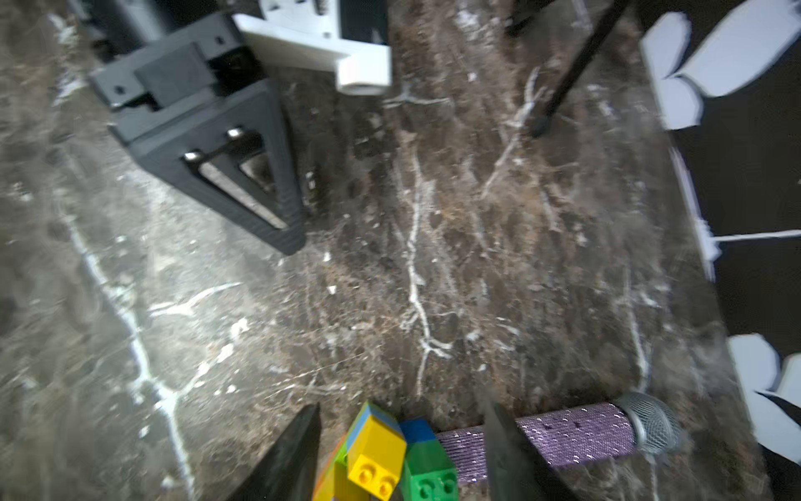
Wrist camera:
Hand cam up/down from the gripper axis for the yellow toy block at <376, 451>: down
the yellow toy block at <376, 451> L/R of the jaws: left
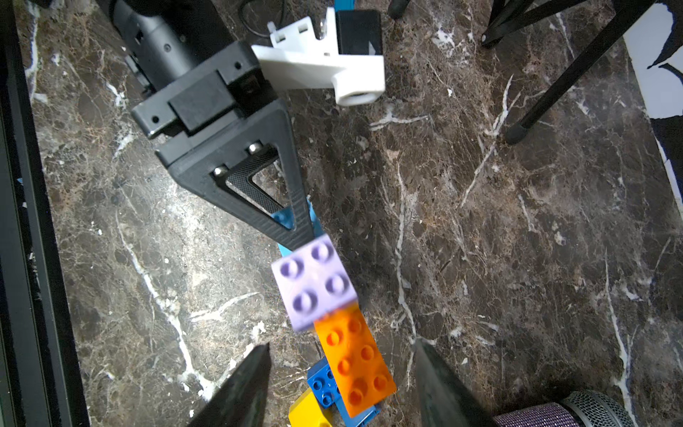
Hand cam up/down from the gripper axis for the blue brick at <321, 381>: down
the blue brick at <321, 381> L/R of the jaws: left
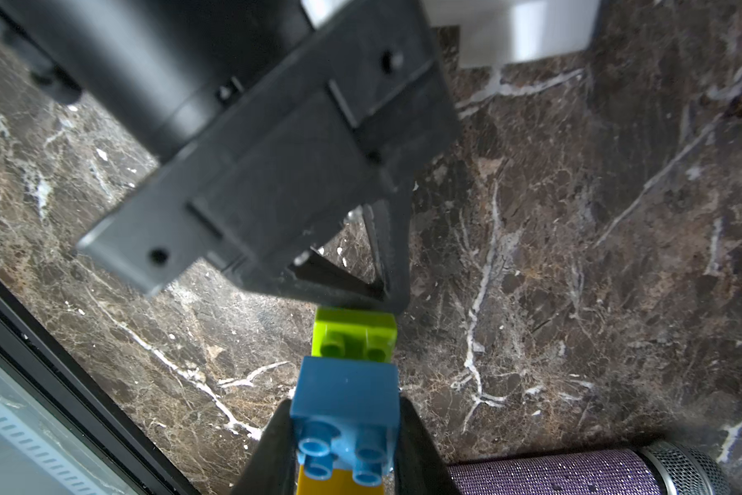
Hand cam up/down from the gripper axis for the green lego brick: up
